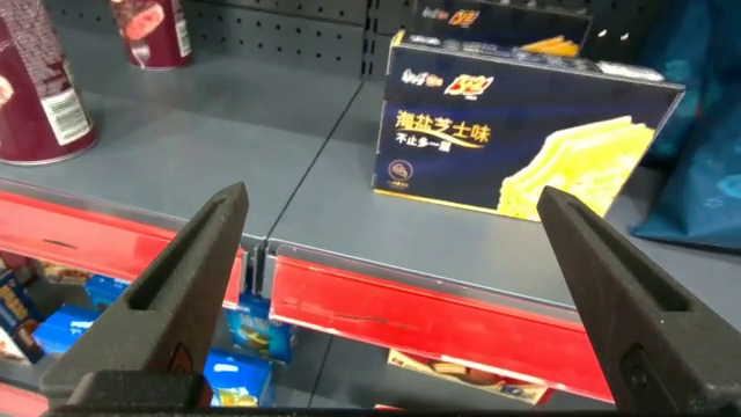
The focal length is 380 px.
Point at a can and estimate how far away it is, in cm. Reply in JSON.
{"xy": [151, 19], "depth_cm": 36.3}
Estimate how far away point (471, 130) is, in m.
0.234
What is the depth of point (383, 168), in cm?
25.9
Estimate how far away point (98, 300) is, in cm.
51.7
